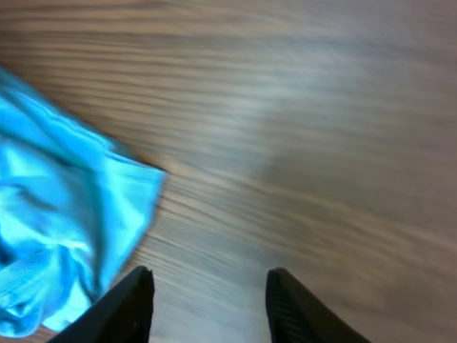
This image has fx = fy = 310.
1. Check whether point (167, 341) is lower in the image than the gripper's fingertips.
Yes.
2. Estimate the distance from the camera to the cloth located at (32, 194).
About 24.0 cm.
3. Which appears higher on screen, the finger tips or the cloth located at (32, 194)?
The cloth located at (32, 194).
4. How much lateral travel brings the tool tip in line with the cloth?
Left: 13.8 cm.
